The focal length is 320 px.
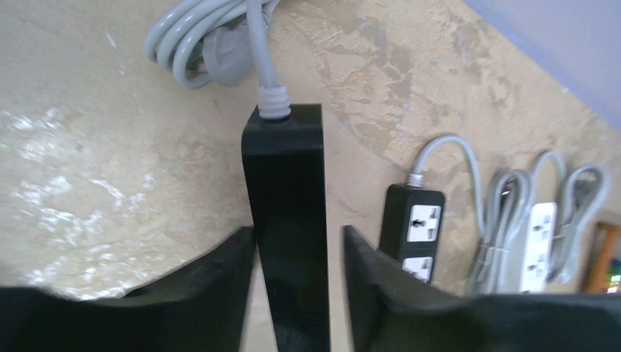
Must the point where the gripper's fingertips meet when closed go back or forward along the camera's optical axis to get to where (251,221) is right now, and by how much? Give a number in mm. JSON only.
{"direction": "forward", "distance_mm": 100}

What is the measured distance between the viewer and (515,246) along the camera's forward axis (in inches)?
14.69

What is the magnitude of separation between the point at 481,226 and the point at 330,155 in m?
0.219

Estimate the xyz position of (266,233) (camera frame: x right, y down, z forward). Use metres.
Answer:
(-0.020, 0.023, 0.133)

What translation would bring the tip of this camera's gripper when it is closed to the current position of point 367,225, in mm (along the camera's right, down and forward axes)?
(57, 19, 151)

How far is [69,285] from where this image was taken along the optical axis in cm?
20.1

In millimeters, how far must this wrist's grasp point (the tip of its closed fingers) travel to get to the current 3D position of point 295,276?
20

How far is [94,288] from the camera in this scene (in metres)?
0.207

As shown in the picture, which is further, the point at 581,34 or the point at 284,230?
the point at 581,34

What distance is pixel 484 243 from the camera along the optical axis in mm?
366

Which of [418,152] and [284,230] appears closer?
[284,230]

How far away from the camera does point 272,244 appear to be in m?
0.136

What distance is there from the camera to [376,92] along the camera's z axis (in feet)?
0.932

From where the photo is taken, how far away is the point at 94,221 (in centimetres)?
20.2

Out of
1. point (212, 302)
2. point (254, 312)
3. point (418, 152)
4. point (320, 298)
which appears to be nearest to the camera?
point (212, 302)

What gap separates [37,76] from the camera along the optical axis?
18.1 cm

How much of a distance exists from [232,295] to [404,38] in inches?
10.79

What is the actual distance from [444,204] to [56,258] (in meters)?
0.303

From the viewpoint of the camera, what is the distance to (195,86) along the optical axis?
204mm

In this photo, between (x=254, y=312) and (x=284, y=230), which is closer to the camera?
(x=284, y=230)

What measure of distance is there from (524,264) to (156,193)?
1.323ft

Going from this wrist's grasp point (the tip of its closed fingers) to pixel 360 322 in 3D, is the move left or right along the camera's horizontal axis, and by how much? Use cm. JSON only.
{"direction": "right", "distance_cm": 2.1}

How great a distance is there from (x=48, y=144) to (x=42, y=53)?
5.3 cm

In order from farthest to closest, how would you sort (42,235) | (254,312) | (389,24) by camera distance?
(389,24)
(254,312)
(42,235)

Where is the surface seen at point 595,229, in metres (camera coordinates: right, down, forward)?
(0.451, 0.082, 0.502)

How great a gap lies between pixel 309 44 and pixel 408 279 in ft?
0.707

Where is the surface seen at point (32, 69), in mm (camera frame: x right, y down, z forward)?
(-163, -63, 180)
